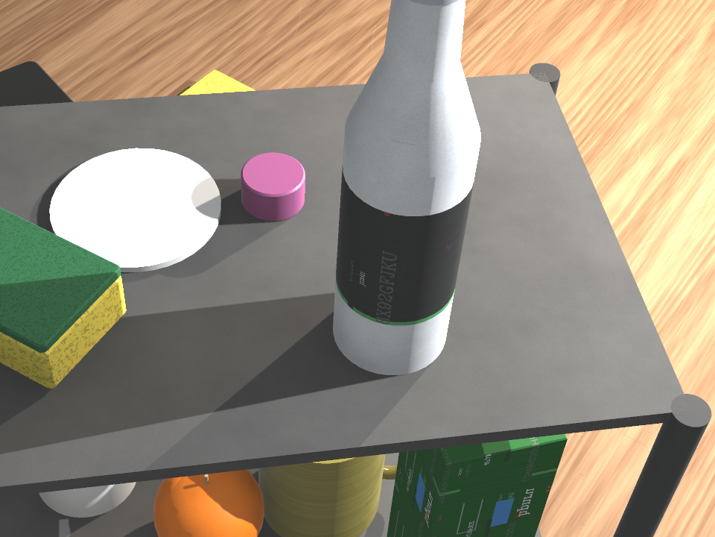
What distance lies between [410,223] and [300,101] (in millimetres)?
246

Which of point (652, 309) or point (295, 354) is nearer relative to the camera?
point (295, 354)

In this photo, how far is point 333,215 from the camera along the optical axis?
2.174ft

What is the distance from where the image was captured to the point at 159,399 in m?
0.570

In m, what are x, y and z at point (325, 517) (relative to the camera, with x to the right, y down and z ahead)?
(-0.022, 0.175, 0.812)

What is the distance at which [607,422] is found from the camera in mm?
579

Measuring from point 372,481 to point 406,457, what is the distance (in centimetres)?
9.3

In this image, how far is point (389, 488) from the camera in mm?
883

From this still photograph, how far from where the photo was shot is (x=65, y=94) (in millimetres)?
1174

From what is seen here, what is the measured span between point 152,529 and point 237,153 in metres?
0.314

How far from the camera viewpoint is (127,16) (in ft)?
4.202

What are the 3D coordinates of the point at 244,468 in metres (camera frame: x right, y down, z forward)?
(-0.054, 0.096, 0.555)

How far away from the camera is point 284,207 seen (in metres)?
0.650

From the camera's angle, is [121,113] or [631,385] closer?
[631,385]

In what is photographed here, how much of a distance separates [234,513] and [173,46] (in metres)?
0.626

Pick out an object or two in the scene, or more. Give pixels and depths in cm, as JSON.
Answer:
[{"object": "coaster", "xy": [137, 208], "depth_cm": 65.2}]

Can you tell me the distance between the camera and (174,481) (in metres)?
0.801
